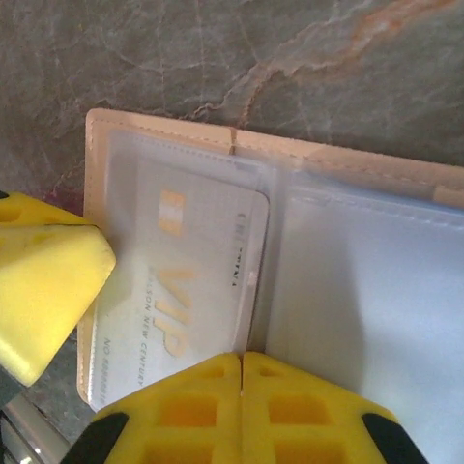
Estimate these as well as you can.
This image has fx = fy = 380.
The gripper needs to line up with the thin white credit card at (176, 302); what side-to-side move does that take (centimeters)?
Answer:
1.9 cm to the left
Would the hand remain short of the thin white credit card at (176, 302) following a 4 cm forward move along its axis?
[A] Yes
[B] No
Answer:
[B] No
